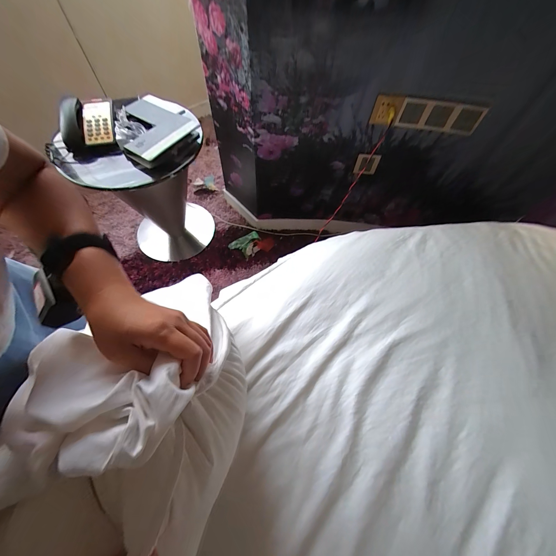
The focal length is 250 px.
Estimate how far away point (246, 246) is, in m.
1.266
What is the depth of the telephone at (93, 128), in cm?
83.1
